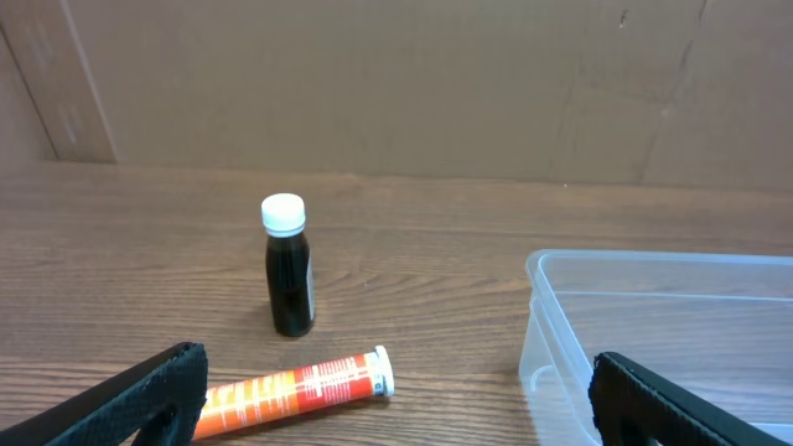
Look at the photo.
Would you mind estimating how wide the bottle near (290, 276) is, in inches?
1.2 inches
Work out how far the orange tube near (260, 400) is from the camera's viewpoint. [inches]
9.7 inches
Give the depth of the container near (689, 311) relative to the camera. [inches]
11.6 inches
